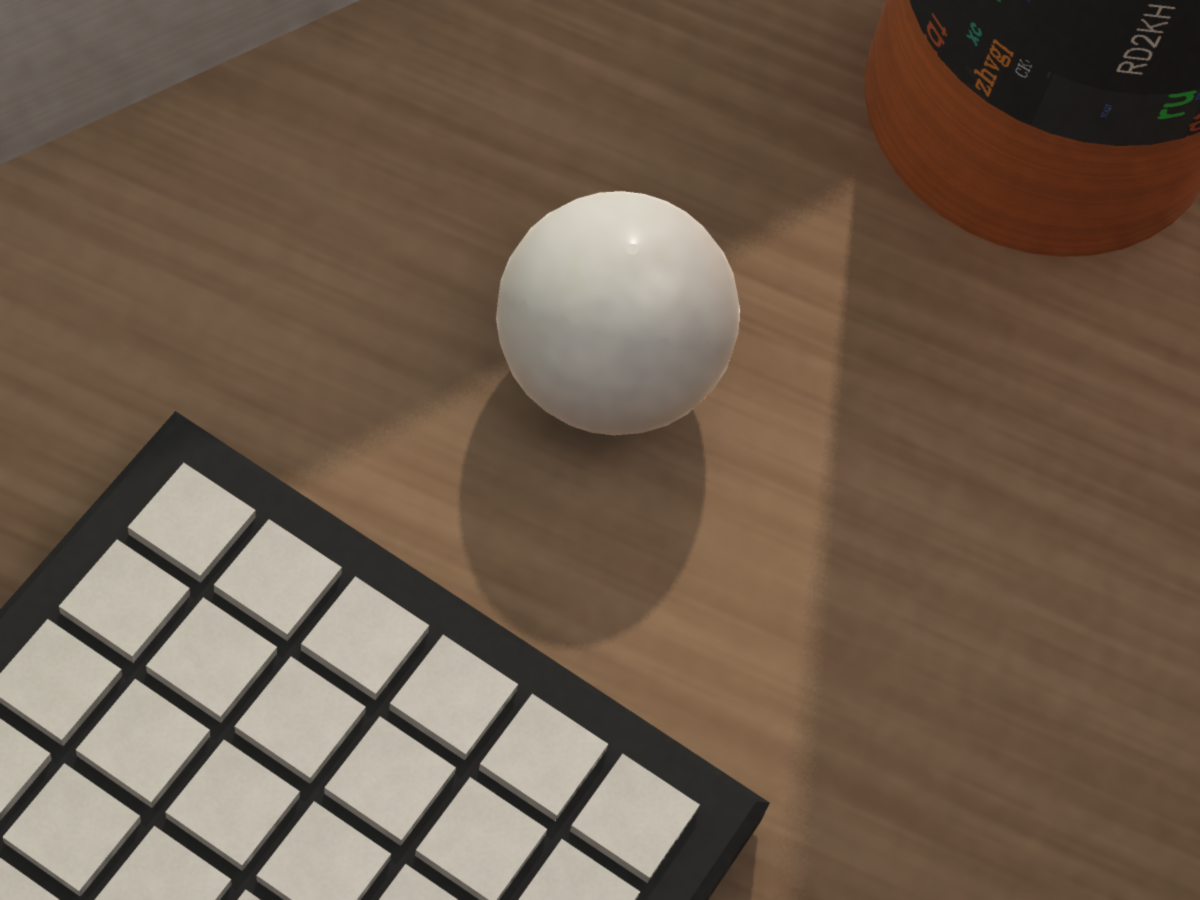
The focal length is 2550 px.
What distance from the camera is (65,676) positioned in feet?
1.436

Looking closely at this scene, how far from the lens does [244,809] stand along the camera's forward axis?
0.430 m

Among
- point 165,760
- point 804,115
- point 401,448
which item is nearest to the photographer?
point 165,760

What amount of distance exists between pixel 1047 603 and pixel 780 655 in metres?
0.053

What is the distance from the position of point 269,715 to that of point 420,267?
106 millimetres

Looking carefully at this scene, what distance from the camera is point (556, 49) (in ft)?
1.744

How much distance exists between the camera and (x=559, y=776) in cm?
43.9

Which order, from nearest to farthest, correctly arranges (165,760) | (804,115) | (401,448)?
(165,760) < (401,448) < (804,115)

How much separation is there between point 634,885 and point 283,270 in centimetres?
14.4

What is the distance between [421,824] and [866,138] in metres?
0.181

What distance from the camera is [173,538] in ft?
1.483

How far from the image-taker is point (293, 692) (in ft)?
1.446

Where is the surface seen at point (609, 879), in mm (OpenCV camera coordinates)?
(2, 73, 431)

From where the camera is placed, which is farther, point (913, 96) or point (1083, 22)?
point (913, 96)

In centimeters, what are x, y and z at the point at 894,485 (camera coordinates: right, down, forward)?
(5.7, 0.7, 49.2)

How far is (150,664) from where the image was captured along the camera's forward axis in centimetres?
44.0

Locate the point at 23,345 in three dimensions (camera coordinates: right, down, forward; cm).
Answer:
(-11.0, -2.0, 48.6)

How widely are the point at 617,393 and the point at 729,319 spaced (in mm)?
26

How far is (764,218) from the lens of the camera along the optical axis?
0.518m

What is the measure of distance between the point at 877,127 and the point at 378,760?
17.8cm

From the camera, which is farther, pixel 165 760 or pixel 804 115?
pixel 804 115

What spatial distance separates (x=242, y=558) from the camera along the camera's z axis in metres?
0.452

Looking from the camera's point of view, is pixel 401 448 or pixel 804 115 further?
pixel 804 115
